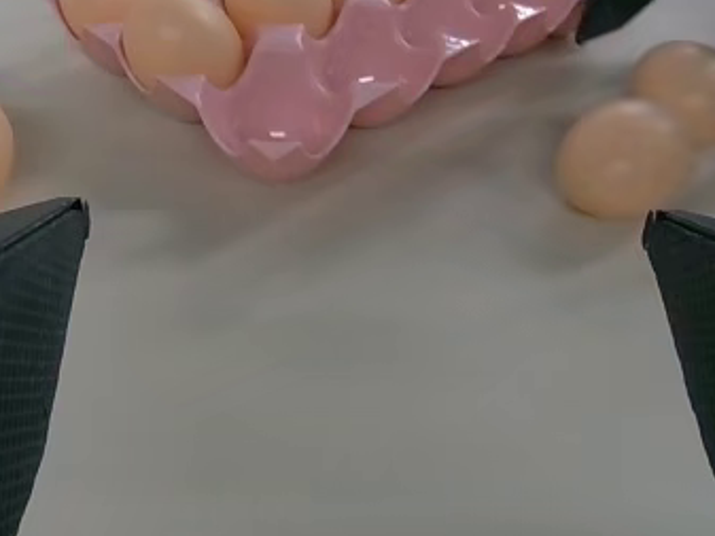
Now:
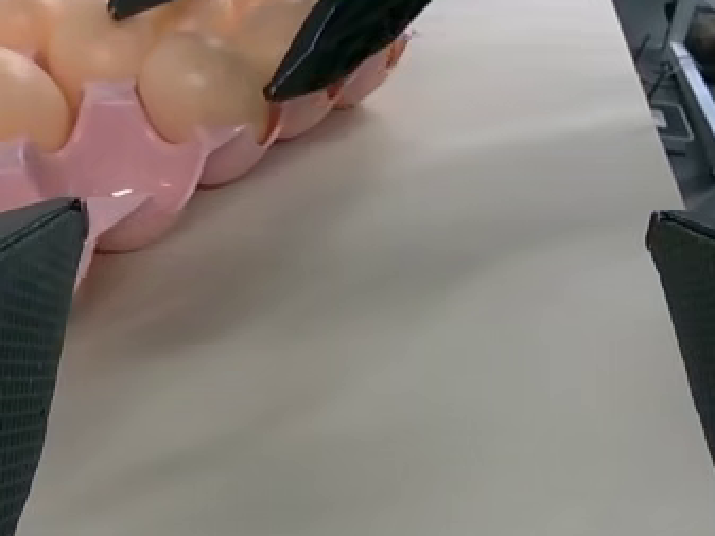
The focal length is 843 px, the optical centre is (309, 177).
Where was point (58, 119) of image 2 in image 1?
[324, 12]
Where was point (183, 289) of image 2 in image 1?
[399, 166]
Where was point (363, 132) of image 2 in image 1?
[567, 58]
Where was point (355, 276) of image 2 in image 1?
[544, 180]
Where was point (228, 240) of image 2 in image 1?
[439, 133]
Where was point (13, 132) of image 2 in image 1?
[292, 18]
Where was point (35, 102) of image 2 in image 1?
out of view
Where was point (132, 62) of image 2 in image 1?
out of view
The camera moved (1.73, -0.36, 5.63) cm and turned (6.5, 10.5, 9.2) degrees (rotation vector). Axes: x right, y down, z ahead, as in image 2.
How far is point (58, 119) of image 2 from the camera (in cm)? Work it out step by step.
In image 1: (324, 12)
Lens distortion: small
Corrected for the turn = (324, 12) rotated by (-6.5, -10.5, -9.2) degrees = (151, 120)
Disparity in x = 151 - 58 = 93 px
Pixels from centre = 151 - 309 = -158 px
Depth = (focal length · move right - pixels from centre · move ahead) / disparity = (843 · 1.73 - (-158) · 5.63) / 93 = (1458.39 - (-889.54)) / 93 = 2347.93 / 93 = 25.2 cm
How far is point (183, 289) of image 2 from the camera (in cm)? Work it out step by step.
In image 1: (399, 166)
Lens distortion: small
Corrected for the turn = (399, 166) rotated by (-6.5, -10.5, -9.2) degrees = (249, 260)
Disparity in x = 249 - 183 = 66 px
Pixels from centre = 249 - 309 = -60 px
Depth = (focal length · move right - pixels from centre · move ahead) / disparity = (843 · 1.73 - (-60) · 5.63) / 66 = (1458.39 - (-337.8)) / 66 = 1796.19 / 66 = 27.2 cm
